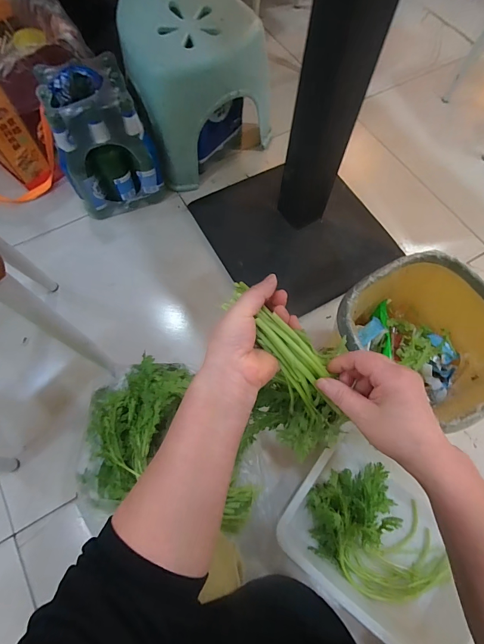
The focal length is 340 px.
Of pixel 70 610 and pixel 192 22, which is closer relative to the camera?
pixel 70 610

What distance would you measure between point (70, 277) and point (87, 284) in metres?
0.040

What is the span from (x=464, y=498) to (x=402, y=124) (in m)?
1.166

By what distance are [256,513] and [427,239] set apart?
2.584 ft

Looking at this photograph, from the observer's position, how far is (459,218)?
89.9 centimetres

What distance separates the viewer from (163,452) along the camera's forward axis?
0.287m

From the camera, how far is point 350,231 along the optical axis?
0.824 m

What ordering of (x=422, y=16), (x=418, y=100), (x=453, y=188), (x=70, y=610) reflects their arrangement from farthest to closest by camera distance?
1. (x=422, y=16)
2. (x=418, y=100)
3. (x=453, y=188)
4. (x=70, y=610)

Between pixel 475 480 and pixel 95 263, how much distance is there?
82.8cm

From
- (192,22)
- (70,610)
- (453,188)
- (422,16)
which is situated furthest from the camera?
(422,16)

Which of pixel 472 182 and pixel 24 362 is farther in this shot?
pixel 472 182

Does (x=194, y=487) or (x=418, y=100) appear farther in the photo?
(x=418, y=100)

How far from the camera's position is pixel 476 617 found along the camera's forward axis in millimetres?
265

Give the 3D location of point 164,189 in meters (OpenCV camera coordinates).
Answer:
(-0.202, -0.344, 0.875)

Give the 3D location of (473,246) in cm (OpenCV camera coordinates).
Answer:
(59.1, -19.4, 86.0)

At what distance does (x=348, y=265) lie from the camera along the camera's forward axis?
2.612 feet

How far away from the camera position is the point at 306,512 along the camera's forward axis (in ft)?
2.003

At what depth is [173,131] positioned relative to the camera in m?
0.765

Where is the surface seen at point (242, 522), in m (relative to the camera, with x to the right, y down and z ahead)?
(0.000, 0.316, 0.531)

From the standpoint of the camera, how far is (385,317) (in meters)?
0.619

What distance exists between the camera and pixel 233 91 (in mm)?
742

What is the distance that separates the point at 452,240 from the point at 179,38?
793 millimetres

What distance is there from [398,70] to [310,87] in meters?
0.850
